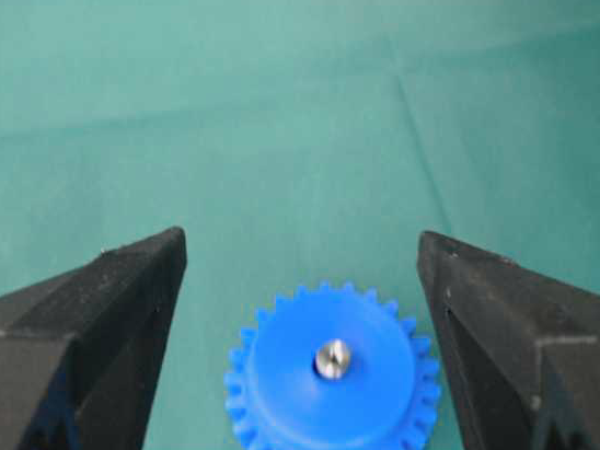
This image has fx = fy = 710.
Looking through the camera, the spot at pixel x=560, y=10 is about 39.5 cm away.
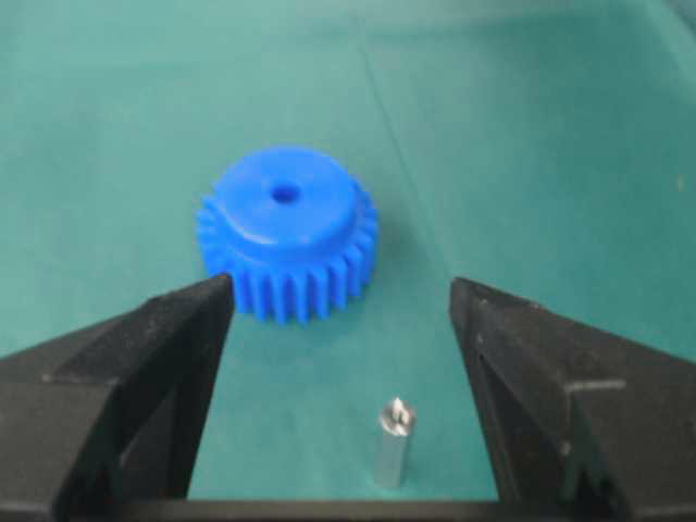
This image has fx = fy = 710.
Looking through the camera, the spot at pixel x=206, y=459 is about 27.1 cm away.
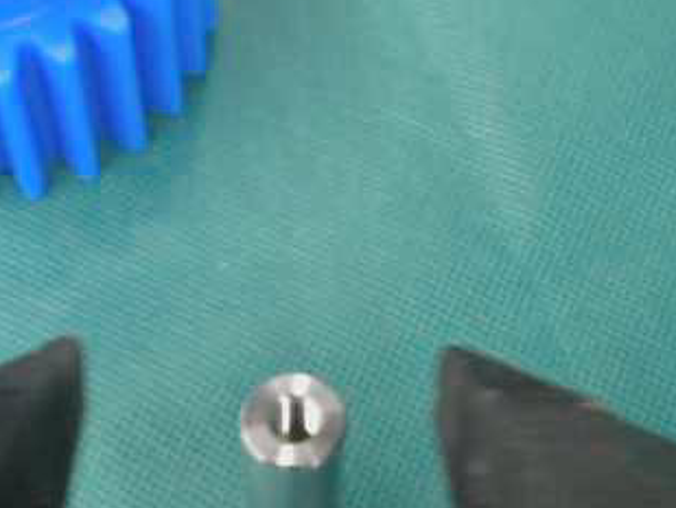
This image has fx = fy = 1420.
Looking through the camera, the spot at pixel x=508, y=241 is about 22.6 cm away.
